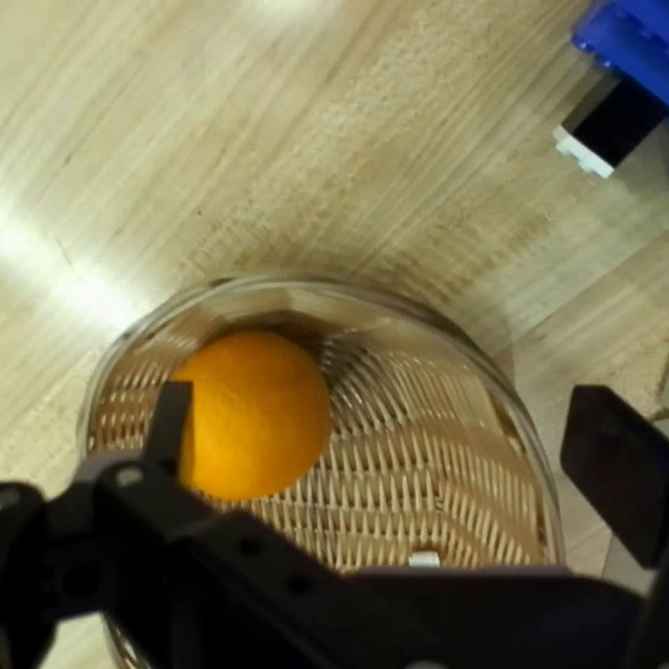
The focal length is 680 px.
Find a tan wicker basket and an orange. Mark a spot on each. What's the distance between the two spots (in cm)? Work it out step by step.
Tan wicker basket: pixel (430, 481), depth ≈ 27.1 cm
Orange: pixel (257, 433), depth ≈ 21.0 cm
Difference in the image plane ≈ 7.4 cm
Depth difference = 27.1 − 21.0 = 6.1 cm
Distance = √(difference in the image plane² + depth difference²) = √(7.4² + 6.1²) = 9.6 cm
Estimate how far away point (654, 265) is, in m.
0.226
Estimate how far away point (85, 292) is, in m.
0.270
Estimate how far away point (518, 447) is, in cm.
20.1
